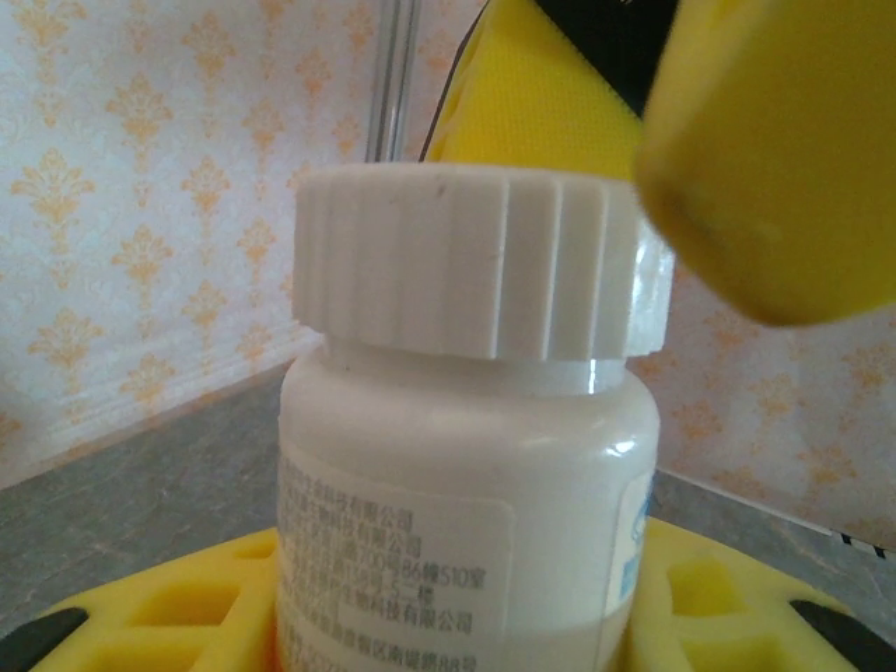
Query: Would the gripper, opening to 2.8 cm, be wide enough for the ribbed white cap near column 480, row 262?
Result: Yes.
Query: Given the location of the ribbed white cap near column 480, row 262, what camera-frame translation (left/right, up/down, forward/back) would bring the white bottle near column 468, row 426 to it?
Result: Right 0.1 cm / up 1.3 cm / back 0.2 cm.
